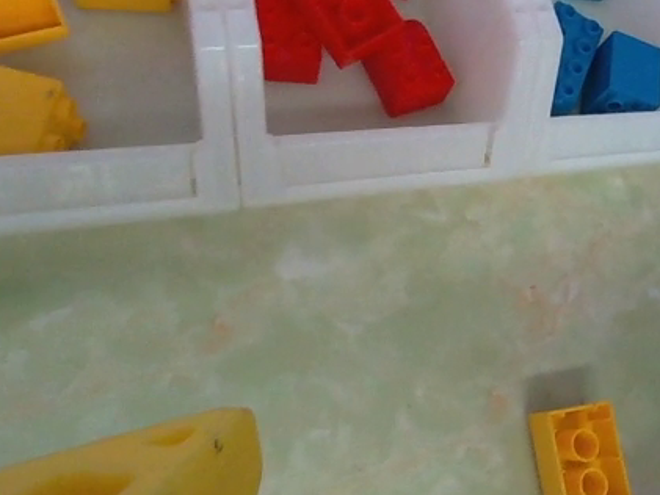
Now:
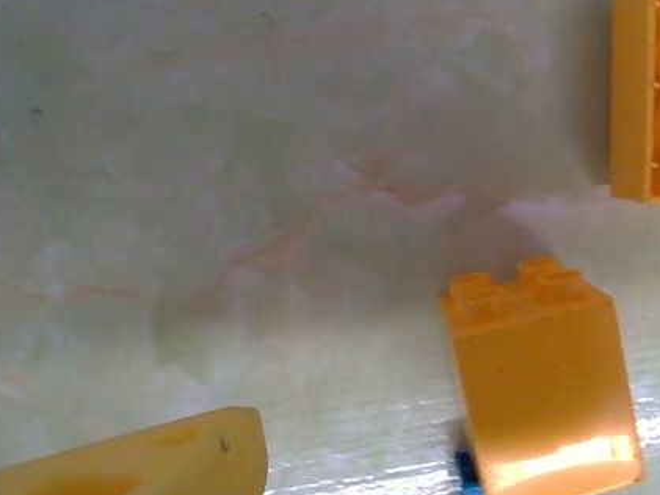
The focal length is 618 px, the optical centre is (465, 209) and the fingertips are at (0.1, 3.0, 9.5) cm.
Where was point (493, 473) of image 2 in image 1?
out of view
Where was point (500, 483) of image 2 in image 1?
out of view
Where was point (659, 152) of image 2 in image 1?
out of view
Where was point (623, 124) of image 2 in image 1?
[549, 490]
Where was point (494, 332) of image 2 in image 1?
out of view
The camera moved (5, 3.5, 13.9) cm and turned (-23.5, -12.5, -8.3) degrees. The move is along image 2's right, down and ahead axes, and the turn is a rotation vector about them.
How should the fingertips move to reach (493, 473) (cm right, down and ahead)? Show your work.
In image 1: out of view, so can't triangulate
Depth ≈ 11.6 cm
Right of the camera = (x - centre x) · depth / focal length = (493 - 465) · 11.6 / 618 = 0.5 cm
Down from the camera = (y - centre y) · depth / focal length = (473 - 209) · 11.6 / 618 = 5.0 cm
Offset = (right, down, depth) - fingertips = (0.5, 5.0, 11.6) - (0.1, 3.0, 9.5) = (0.4, 2.0, 2.1) cm
Between the fingers? no
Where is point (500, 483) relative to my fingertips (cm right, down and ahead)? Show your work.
In image 1: out of view, so can't triangulate
Depth ≈ 11.6 cm
Right of the camera = (x - centre x) · depth / focal length = (500 - 465) · 11.6 / 618 = 0.7 cm
Down from the camera = (y - centre y) · depth / focal length = (483 - 209) · 11.6 / 618 = 5.1 cm
Offset = (right, down, depth) - fingertips = (0.7, 5.1, 11.6) - (0.1, 3.0, 9.5) = (0.6, 2.1, 2.1) cm
Between the fingers? no
